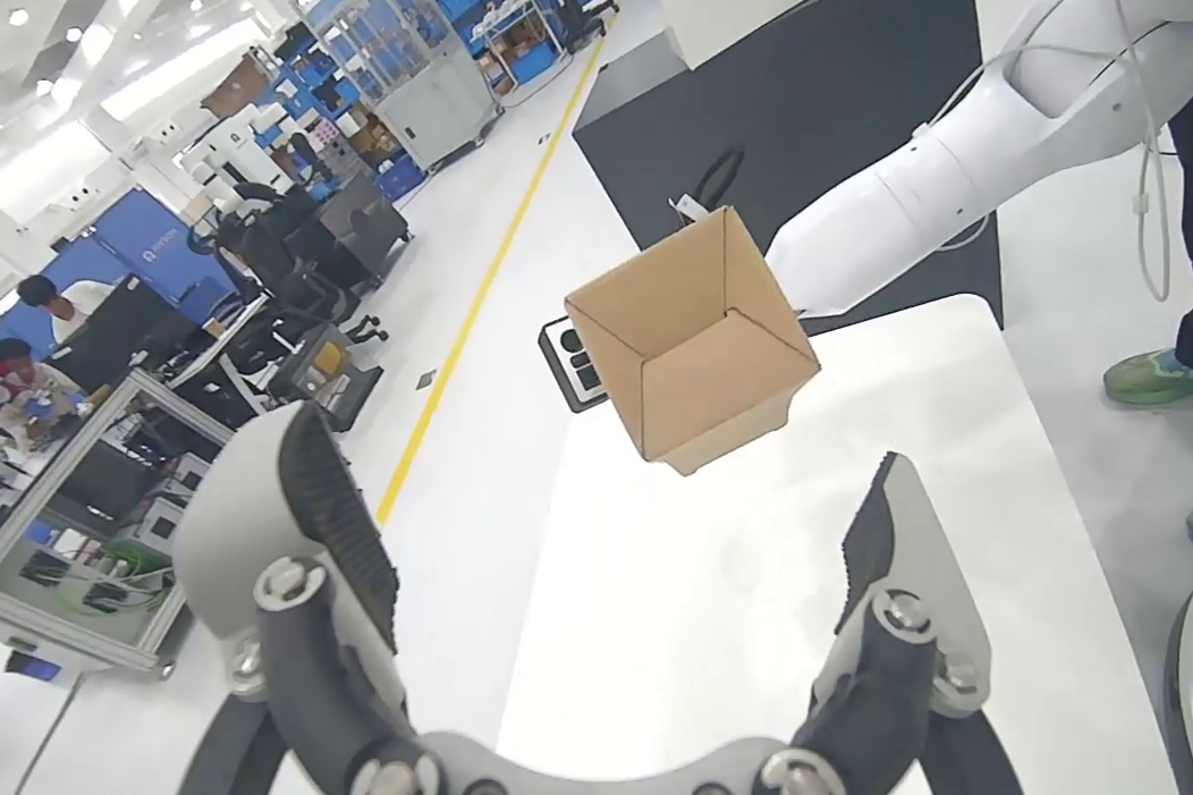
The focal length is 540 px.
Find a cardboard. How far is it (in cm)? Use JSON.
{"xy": [701, 354], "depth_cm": 23.5}
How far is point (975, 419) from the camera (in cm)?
54.5
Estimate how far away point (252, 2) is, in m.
6.582
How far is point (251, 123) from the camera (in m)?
4.078
